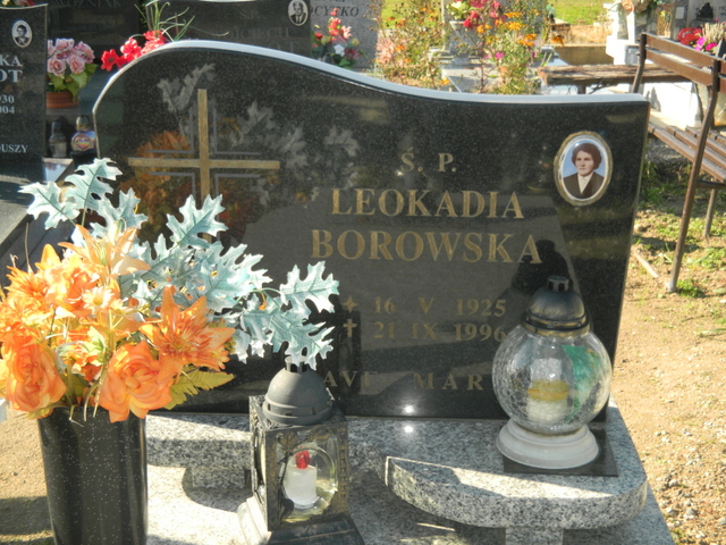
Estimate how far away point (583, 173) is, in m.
1.944
